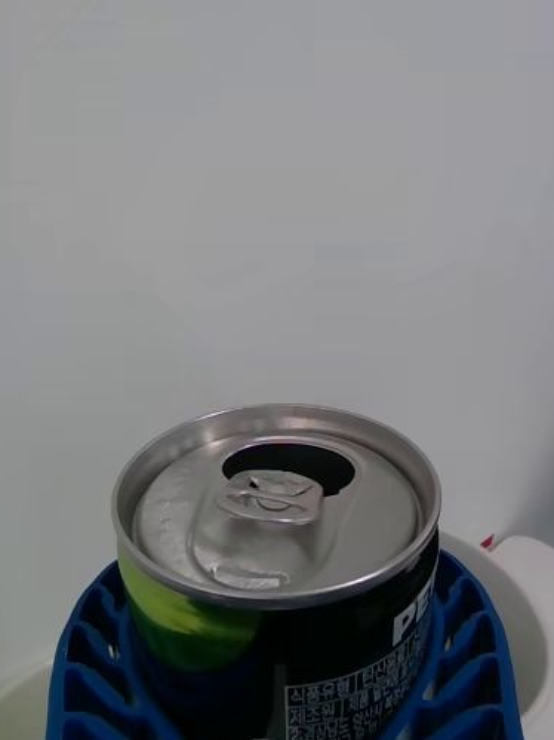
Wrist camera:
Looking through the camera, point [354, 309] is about 42 cm away.
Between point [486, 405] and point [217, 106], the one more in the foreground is point [217, 106].
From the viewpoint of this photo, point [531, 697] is 35 cm away.
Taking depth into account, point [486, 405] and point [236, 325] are 36 cm apart.
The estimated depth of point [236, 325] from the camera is 35 cm.
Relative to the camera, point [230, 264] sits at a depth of 33 cm.
